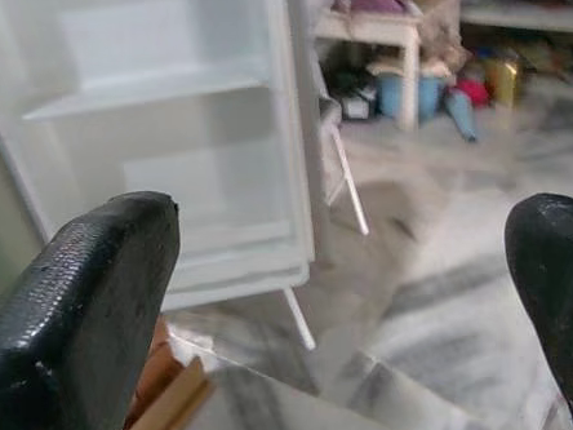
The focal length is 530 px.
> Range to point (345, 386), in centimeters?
101.8 centimeters
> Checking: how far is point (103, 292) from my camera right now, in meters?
0.069 meters
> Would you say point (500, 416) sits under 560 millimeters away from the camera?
no
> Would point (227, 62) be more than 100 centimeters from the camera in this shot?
no
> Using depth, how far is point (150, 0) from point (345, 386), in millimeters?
753 millimeters
